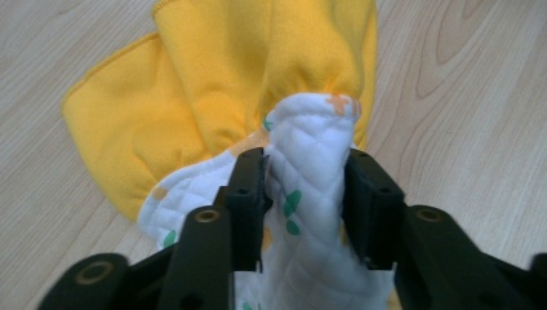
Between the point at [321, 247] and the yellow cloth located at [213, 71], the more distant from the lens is the yellow cloth located at [213, 71].
